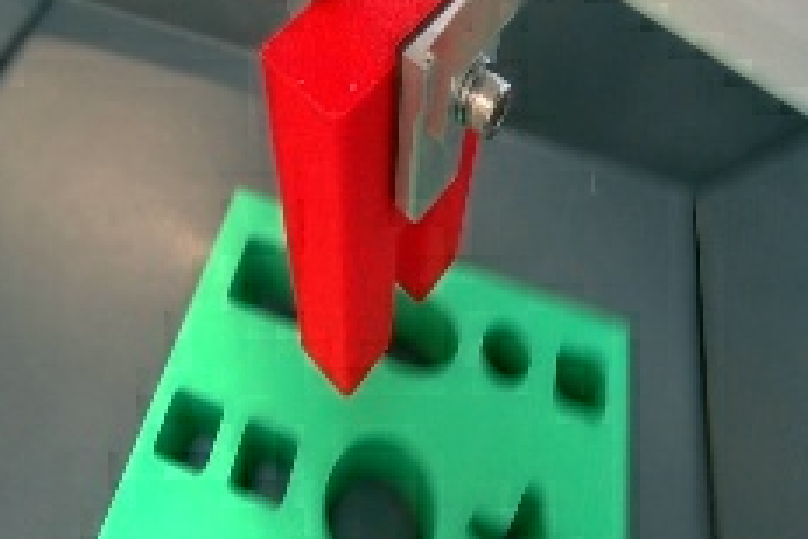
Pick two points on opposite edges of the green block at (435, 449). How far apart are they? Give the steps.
Actual size ≈ 23.8 cm
Edge pixels: (134, 449), (627, 449)
Size in the image = 627 − 134 = 493 px
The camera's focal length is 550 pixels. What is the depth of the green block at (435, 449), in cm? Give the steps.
Depth = focal length × actual size ÷ size in the image = 550 × 23.8 ÷ 493 = 26.6 cm
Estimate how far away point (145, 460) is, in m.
0.26
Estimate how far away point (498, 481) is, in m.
0.26
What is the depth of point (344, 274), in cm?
14.6
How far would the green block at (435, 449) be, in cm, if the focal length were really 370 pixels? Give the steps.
Depth = focal length × actual size ÷ size in the image = 370 × 23.8 ÷ 493 = 17.9 cm
